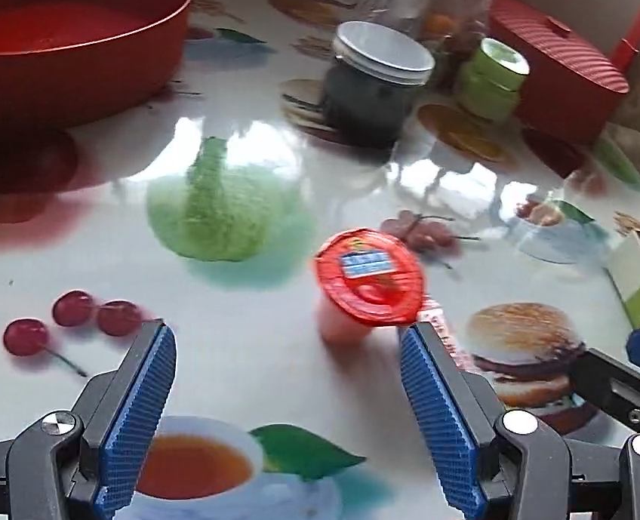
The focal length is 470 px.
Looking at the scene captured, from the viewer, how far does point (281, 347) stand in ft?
0.654

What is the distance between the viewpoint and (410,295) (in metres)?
0.185

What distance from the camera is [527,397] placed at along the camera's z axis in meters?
0.217

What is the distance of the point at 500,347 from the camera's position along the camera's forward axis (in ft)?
0.763

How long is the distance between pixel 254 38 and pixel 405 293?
288 millimetres

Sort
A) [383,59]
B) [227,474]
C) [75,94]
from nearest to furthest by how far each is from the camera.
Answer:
[227,474], [75,94], [383,59]

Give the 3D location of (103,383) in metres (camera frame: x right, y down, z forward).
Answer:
(-0.045, 0.027, 0.089)

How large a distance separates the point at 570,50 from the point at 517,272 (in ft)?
0.944

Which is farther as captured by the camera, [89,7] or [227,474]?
[89,7]

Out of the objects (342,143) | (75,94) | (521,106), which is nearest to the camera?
(75,94)

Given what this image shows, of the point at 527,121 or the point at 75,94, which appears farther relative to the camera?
the point at 527,121

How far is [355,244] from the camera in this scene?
0.631 feet

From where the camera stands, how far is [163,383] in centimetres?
10.8

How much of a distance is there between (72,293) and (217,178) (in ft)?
0.343

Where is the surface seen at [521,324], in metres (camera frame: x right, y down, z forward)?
(0.115, 0.039, 0.247)

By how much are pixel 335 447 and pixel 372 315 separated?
0.186 feet

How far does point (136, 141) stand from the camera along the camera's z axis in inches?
9.83

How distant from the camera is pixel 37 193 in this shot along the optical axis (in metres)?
0.206

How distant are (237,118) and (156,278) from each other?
0.443 feet

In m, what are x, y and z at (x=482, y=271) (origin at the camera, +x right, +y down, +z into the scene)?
(0.097, 0.008, 0.265)

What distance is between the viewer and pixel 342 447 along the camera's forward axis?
0.586 ft

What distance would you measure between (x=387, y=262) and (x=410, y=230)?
0.083 m

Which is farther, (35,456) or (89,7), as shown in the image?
(89,7)
